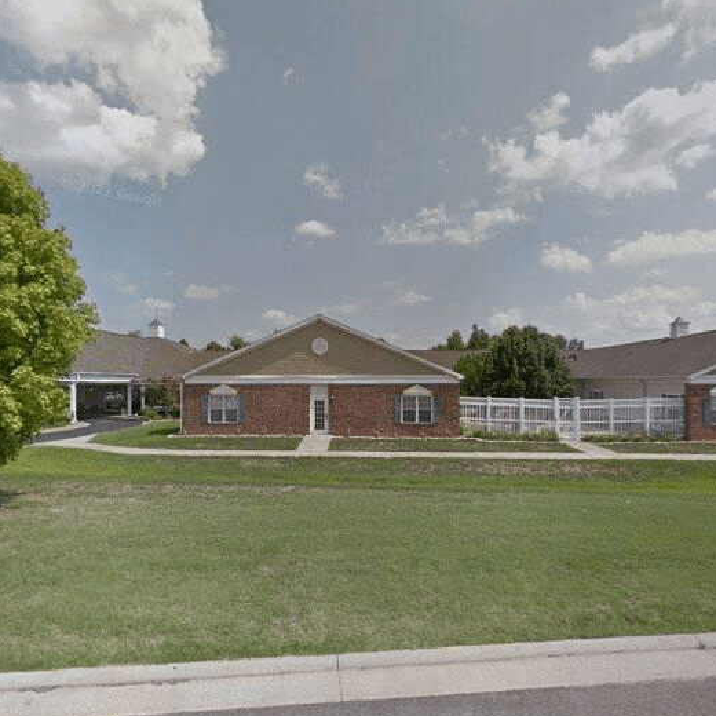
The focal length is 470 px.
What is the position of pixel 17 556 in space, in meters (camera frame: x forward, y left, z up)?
(5.65, 4.28, -2.51)

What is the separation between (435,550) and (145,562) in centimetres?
367

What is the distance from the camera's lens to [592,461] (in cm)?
1475

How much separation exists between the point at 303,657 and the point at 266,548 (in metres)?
2.59

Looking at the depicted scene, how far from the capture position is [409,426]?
2047 centimetres

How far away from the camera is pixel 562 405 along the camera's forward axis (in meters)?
20.8

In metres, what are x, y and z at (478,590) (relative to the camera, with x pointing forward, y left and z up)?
(4.86, -1.28, -2.48)

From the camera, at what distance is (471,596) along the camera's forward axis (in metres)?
4.69

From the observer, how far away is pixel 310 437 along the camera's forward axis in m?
20.2

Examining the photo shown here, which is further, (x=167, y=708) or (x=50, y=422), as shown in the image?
(x=50, y=422)

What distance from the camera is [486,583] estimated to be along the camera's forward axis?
504 centimetres

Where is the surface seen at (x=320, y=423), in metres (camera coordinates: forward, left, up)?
(20.97, 1.73, -3.03)

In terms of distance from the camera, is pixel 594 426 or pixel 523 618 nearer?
pixel 523 618

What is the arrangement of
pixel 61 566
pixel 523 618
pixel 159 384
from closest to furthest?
pixel 523 618, pixel 61 566, pixel 159 384

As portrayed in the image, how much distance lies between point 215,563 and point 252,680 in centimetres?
235

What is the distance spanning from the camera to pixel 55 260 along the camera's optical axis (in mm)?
7776

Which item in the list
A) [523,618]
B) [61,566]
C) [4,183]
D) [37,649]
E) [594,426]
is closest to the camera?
[37,649]

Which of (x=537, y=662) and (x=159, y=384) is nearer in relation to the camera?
(x=537, y=662)

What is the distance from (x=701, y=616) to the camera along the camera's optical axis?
4.32 m

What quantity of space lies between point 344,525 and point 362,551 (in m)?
1.21

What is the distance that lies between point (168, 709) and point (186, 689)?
0.22 metres

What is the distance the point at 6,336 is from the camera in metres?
7.20

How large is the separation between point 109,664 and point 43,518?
519 centimetres
